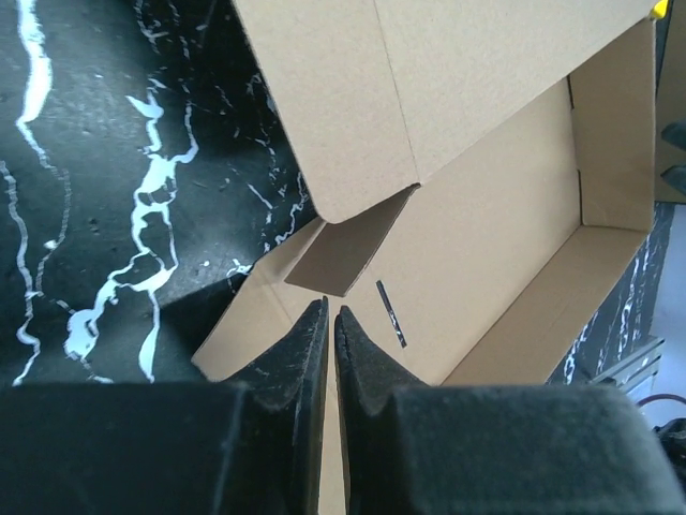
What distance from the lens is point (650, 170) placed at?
34.7 cm

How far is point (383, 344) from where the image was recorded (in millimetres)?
278

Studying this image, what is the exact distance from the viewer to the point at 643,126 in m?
0.332

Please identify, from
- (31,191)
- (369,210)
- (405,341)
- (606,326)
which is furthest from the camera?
(606,326)

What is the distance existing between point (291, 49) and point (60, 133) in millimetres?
91

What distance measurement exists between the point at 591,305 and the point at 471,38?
258 mm

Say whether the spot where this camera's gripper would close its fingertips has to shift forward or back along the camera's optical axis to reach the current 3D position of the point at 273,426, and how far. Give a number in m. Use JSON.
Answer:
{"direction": "back", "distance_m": 0.106}

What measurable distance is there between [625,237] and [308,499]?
416 mm

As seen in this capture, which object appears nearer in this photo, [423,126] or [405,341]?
[423,126]

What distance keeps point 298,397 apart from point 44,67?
0.499 feet

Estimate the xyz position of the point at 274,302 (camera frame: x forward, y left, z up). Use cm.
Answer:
(22.1, 3.2, -2.2)

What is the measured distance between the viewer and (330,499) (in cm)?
28.0

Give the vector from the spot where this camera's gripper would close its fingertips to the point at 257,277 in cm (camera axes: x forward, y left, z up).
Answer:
(6.3, 3.7, 1.0)

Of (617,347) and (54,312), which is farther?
(617,347)

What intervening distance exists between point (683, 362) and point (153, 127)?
835 mm

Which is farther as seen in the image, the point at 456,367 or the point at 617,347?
the point at 617,347

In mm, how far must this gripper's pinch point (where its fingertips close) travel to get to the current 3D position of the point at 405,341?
156

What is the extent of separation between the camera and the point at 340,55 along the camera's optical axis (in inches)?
5.74

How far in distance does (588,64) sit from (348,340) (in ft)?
1.150

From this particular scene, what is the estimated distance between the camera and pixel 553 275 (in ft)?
1.252

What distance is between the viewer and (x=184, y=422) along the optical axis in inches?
1.24

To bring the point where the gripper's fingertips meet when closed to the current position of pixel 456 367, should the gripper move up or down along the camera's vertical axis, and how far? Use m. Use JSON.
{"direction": "down", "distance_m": 0.067}

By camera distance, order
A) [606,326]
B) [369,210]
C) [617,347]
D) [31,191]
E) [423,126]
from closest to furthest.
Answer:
[31,191], [423,126], [369,210], [606,326], [617,347]

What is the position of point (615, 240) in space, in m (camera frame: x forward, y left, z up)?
(0.386, -0.261, 0.018)

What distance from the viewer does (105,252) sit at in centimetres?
16.9

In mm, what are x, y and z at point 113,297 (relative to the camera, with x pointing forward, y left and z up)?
(174, 93, -16)

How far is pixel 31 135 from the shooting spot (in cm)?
14.7
